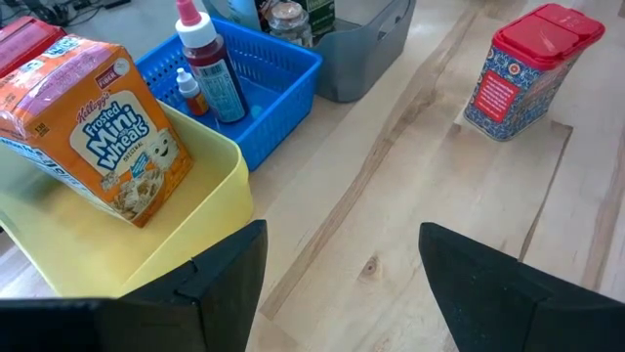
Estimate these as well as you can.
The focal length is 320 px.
Swinging the camera left or right: which one points it more away from the yellow tray near 96,257? -> right
Scanning this image right to left, as in Arabic, would you reach the yellow tray near 96,257 before or after the centre? -> after
